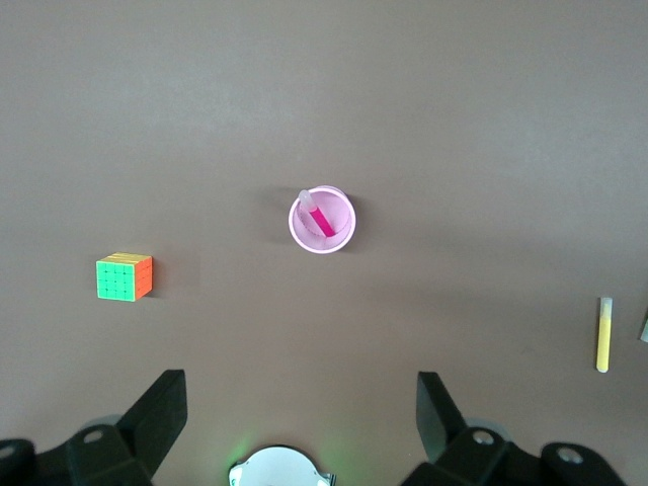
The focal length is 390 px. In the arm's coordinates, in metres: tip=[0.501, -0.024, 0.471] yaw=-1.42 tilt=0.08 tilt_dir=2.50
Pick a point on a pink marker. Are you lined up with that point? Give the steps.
Pink marker: pixel (307, 201)
Spot straight below the gripper: (337, 243)
Error right in the picture ≈ -0.037 m
Error up in the picture ≈ 0.070 m
Picture right, in the arm's axes = (cos(yaw), sin(yaw)) = (cos(-1.42), sin(-1.42)) = (0.150, -0.989)
Picture up, in the arm's axes = (-sin(yaw), cos(yaw)) = (0.989, 0.150)
Move = error right · picture right + error up · picture up = -0.037 · (0.150, -0.989) + 0.070 · (0.989, 0.150) = (0.064, 0.047) m
Target = tip + move = (0.501, -0.024) + (0.064, 0.047) = (0.565, 0.023) m
Length of the move = √(0.064² + 0.047²) = 0.079 m
Lined up (within 0.02 m)? 0.079 ≥ 0.02, so no
